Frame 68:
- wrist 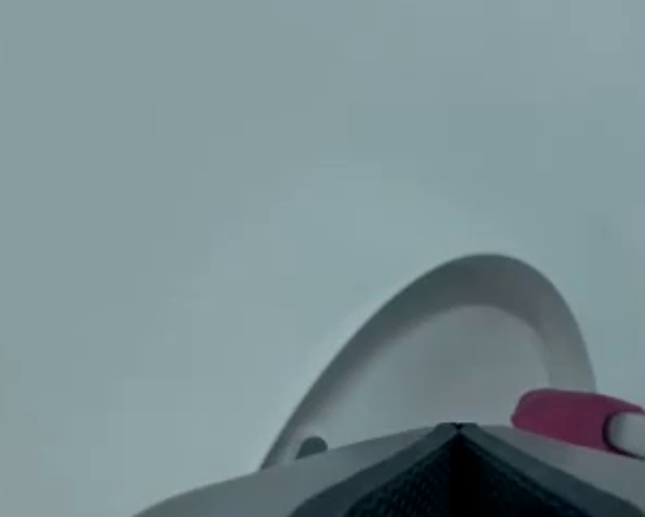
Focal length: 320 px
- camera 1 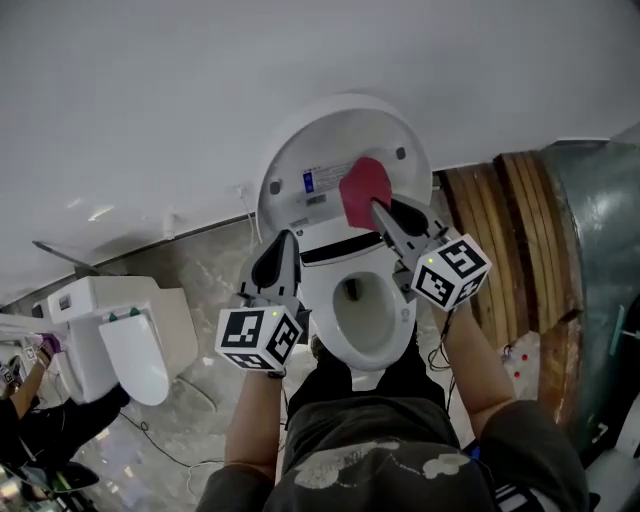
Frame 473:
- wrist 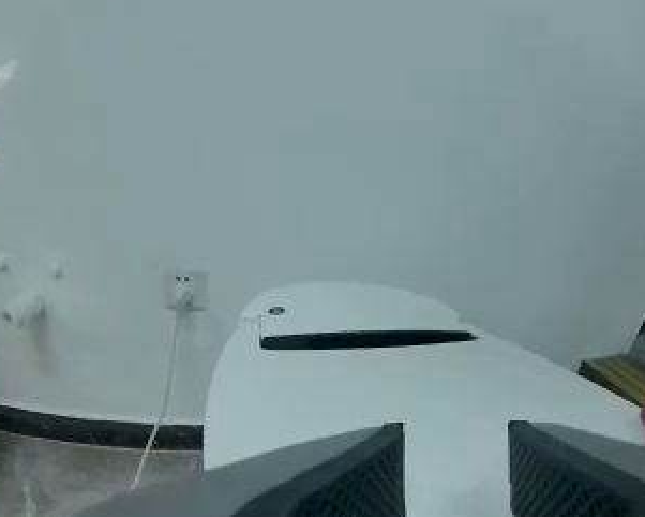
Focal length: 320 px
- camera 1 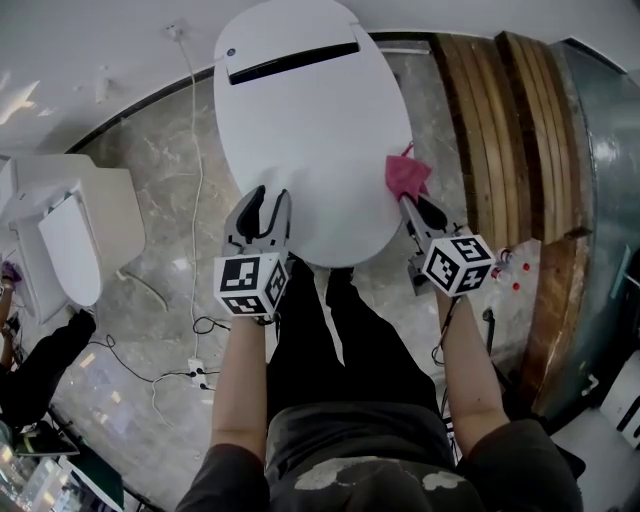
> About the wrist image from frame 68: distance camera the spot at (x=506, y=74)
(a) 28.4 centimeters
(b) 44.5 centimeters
a
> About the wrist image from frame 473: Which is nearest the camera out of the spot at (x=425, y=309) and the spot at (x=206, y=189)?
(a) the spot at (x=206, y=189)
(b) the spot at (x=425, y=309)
b
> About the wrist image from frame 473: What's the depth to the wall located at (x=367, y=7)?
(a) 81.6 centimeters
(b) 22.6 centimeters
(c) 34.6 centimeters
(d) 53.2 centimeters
d
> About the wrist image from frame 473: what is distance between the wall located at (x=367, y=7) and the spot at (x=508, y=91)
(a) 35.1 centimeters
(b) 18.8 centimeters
a
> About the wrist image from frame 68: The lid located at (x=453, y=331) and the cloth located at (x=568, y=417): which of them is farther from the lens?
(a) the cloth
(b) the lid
b
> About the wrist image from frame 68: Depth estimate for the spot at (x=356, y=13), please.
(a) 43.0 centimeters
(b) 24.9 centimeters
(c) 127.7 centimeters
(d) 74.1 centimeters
b
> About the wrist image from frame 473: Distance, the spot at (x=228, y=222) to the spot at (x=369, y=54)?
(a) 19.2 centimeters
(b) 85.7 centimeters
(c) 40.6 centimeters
c
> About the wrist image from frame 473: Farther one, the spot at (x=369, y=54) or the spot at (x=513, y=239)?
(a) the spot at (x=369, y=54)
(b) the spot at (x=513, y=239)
b
